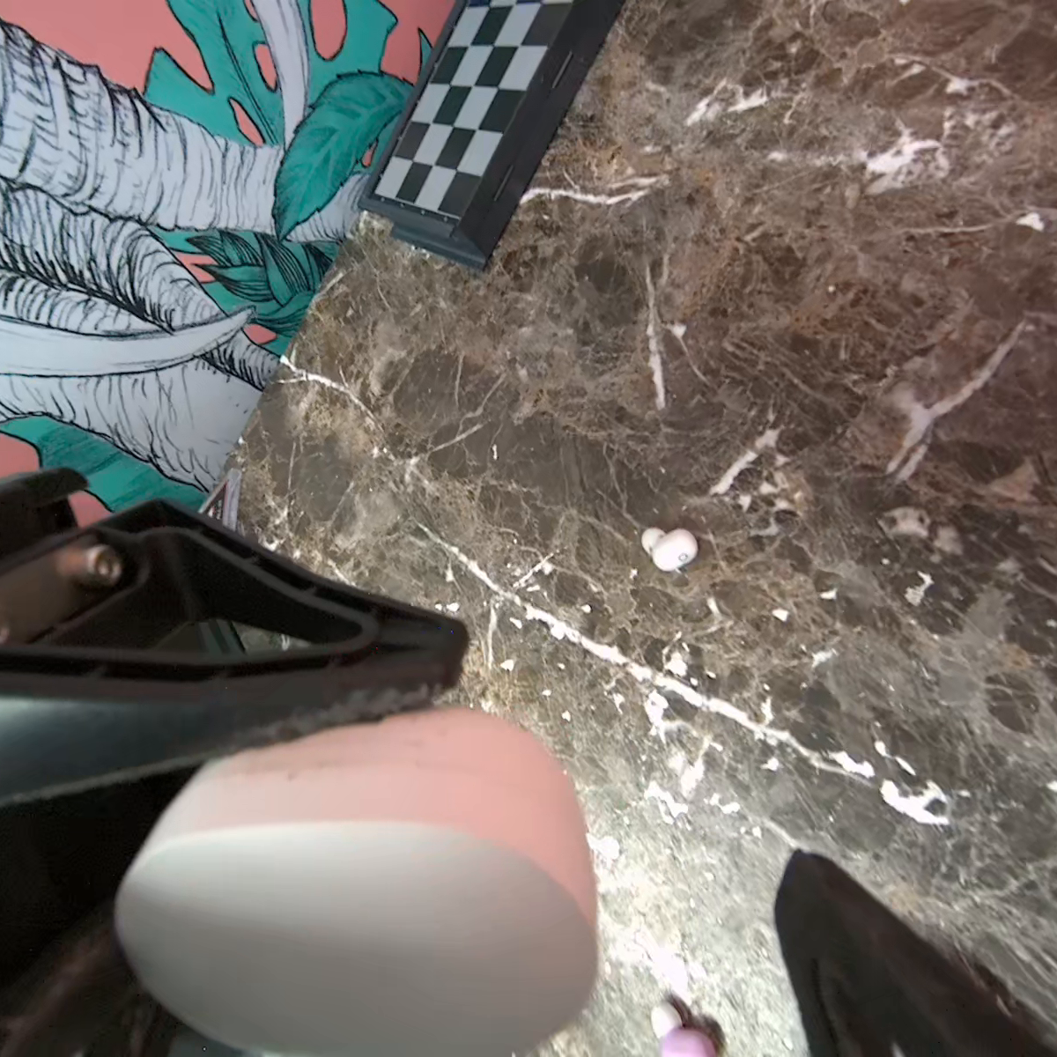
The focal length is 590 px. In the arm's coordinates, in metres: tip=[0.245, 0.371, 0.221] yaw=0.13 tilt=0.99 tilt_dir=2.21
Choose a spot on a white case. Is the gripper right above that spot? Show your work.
White case: pixel (360, 913)
Where the gripper would land: (478, 887)
Gap right in the picture ≈ 0.007 m (measured parallel to the ground, though from here the point appears left of the landing spot)
Gap up in the picture ≈ 0.002 m
Picture right, in the arm's axes = (cos(yaw), sin(yaw)) = (cos(0.13), sin(0.13)) = (0.992, 0.130)
Picture up, in the arm's axes = (-sin(yaw), cos(yaw)) = (-0.130, 0.992)
Move = gap right × picture right + gap up × picture up = 0.007 × (0.992, 0.130) + 0.002 × (-0.130, 0.992) = (0.007, 0.003) m
Target = tip + move = (0.245, 0.371) + (0.007, 0.003) = (0.252, 0.374) m
Length of the move = √(0.007² + 0.003²) = 0.008 m
Lined up (within 0.02 m)? 0.008 < 0.02, so yes
